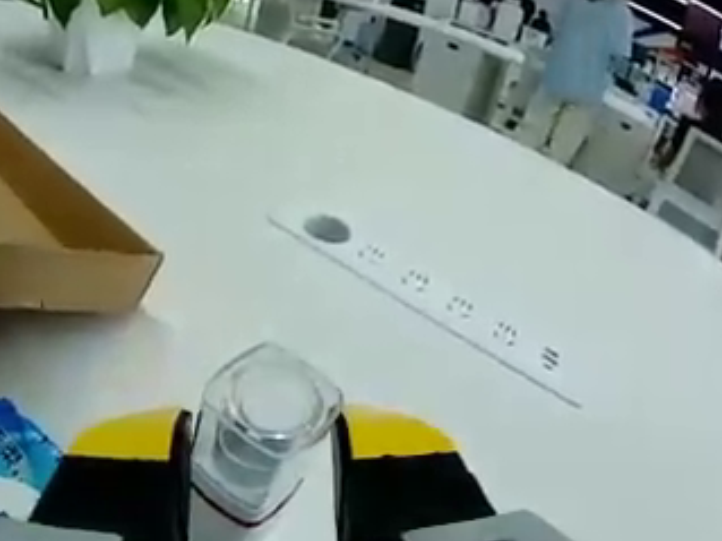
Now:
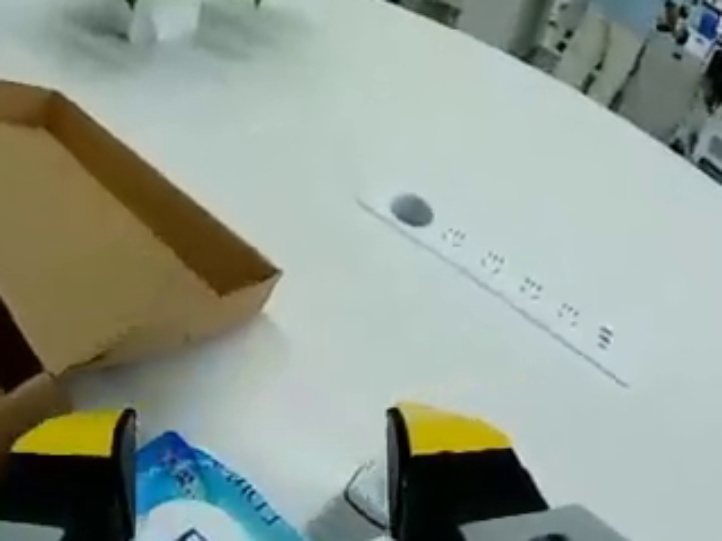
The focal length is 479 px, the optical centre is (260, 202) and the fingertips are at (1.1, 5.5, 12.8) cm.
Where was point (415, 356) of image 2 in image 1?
[323, 360]
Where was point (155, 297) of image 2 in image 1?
out of view
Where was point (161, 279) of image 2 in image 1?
[18, 239]
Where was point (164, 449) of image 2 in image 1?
out of view
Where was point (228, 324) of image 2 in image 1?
[105, 311]
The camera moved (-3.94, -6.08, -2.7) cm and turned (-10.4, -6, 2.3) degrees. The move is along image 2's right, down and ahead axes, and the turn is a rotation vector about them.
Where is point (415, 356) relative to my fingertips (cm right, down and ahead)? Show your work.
In image 1: (323, 360)
Lens distortion: significant, but it mostly cancels in the depth
Corrected for the turn = (323, 360) rotated by (10.4, 6, -2.3) degrees = (376, 267)
Parallax in y = 267 - 356 = -89 px
Pixels from centre = 267 - 202 = 65 px
Depth = (focal length × move down - pixels from centre × move ahead) / parallax = (479 × (-6.08) - 65 × (-2.7)) / (-89) = (-2912.32 - (-175.5)) / (-89) = -2736.82 / (-89) = 30.8 cm
Right of the camera ≈ 10.7 cm
Down from the camera ≈ 10.7 cm
From the fingertips = (right, down, depth) - fingertips = (10.7, 10.7, 30.8) - (1.1, 5.5, 12.8) = (9.6, 5.2, 18.0) cm
Would the fingertips close on that exact spot? no
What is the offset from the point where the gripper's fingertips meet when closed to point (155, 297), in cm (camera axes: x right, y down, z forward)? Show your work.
In image 1: out of view, so can't triangulate
Estimated depth ≈ 27.3 cm
Right of the camera ≈ -6.2 cm
Down from the camera ≈ 5.6 cm
From the fingertips = (right, down, depth) - fingertips = (-6.2, 5.6, 27.3) - (1.1, 5.5, 12.8) = (-7.3, 0.1, 14.5) cm
Would the fingertips close on that exact spot? no
